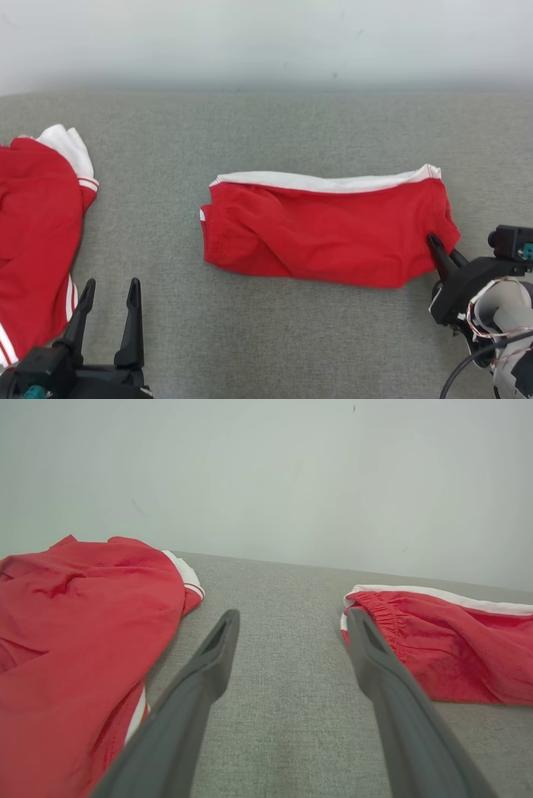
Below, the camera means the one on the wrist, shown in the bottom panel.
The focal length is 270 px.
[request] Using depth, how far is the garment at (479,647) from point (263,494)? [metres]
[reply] About 0.447m, straight-line.
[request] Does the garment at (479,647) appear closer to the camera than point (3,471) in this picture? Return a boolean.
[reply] true
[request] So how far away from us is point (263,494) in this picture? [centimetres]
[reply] 53.1cm, roughly.
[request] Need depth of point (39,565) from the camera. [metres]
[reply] Somewhere near 0.232m.
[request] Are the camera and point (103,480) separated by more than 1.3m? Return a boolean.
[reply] false
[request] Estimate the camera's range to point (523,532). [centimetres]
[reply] I'd say 54.4cm.
